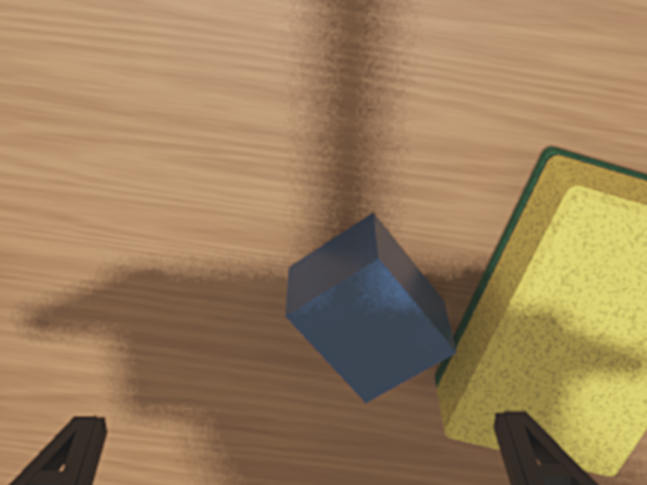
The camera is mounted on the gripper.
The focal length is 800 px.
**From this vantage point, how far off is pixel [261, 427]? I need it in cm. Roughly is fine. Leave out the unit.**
29

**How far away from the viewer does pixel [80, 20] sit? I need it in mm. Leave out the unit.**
215

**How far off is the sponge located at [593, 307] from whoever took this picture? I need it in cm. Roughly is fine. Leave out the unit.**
22

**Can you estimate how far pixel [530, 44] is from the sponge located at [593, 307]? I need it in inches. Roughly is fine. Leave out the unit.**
3

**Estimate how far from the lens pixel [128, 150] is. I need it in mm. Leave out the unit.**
234

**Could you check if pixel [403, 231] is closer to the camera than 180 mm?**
nope

